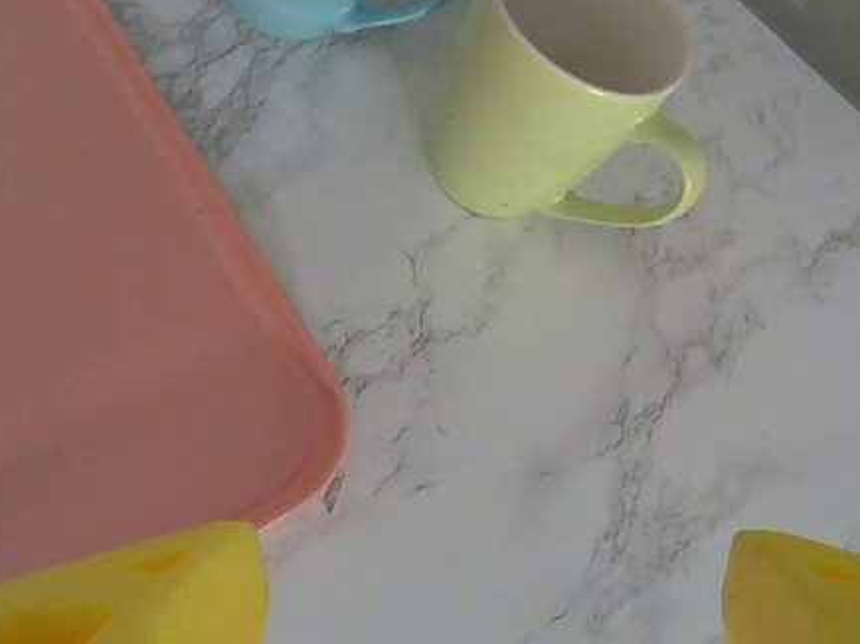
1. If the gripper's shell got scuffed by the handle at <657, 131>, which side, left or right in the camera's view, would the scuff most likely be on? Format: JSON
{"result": "right"}
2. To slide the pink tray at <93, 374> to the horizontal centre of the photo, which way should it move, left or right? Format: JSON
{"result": "right"}
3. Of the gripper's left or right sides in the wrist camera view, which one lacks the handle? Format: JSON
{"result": "left"}
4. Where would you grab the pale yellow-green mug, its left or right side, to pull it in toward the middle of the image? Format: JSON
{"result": "left"}
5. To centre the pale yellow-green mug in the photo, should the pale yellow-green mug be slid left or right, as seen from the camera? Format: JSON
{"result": "left"}
